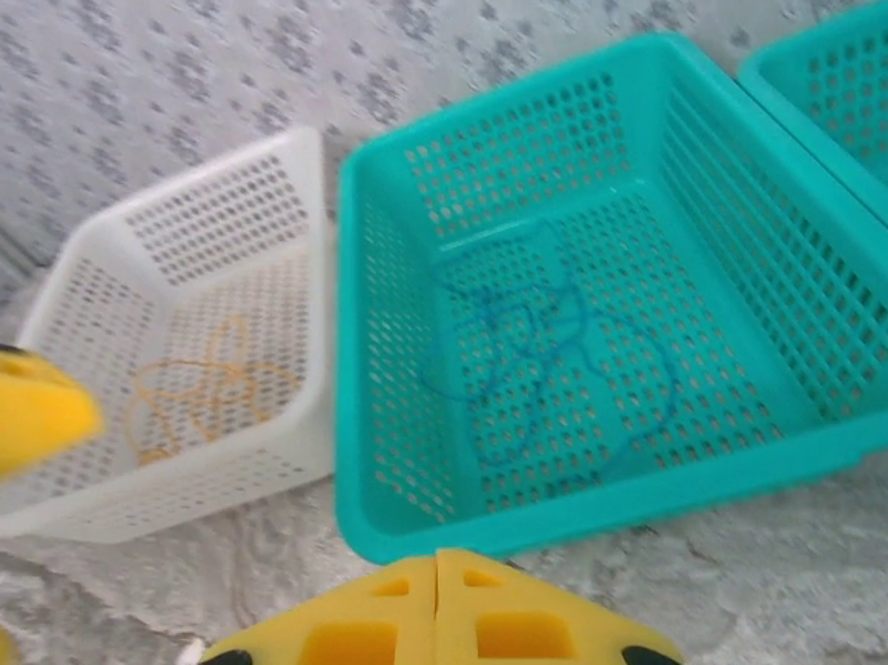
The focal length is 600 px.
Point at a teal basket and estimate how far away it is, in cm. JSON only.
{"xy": [621, 312], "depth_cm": 40.9}
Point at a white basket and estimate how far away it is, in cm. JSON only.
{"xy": [222, 243], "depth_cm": 59.1}
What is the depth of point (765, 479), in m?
0.210
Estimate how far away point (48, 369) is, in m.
0.206
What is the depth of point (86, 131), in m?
0.641
